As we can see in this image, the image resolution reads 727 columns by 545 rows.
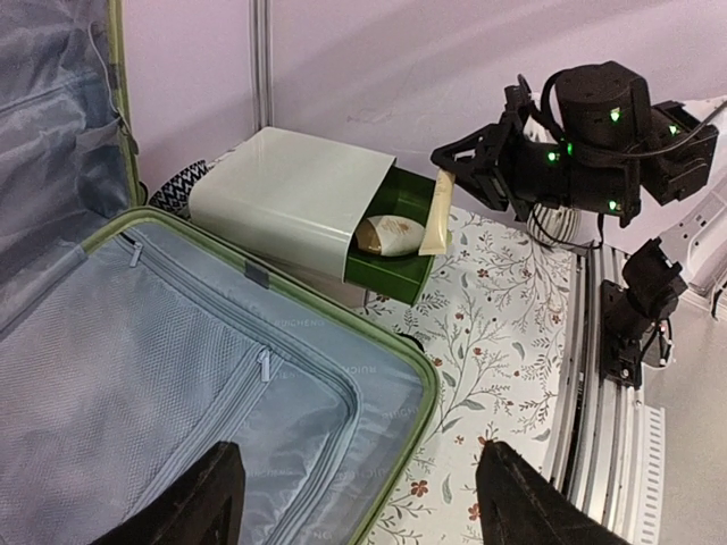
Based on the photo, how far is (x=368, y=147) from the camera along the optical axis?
0.759 metres

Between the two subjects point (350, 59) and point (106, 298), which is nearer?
point (106, 298)

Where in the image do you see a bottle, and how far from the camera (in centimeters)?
(390, 234), 44.1 centimeters

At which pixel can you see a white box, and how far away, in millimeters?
(289, 194), 402 millimeters

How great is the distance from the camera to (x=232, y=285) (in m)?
0.375

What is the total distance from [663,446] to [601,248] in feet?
1.298

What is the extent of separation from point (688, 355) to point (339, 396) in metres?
0.571

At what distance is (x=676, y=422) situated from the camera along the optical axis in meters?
0.376

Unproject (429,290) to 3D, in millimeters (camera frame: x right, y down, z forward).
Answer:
(96, 31, 523)

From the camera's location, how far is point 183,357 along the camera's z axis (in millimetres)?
340

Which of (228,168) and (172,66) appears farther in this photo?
(172,66)

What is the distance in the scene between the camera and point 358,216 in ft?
1.260

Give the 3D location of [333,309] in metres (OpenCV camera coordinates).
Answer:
(-0.024, 0.037, 0.342)

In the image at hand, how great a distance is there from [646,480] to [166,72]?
90.4 cm

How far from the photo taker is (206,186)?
398 mm

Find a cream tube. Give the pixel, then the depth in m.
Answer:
[437,216], 0.364 m

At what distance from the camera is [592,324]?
0.506 metres

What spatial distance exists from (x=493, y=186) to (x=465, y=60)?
36.5 cm

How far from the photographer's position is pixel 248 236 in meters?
0.392

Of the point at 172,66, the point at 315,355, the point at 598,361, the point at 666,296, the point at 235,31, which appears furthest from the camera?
the point at 235,31

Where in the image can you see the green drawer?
(400,269)
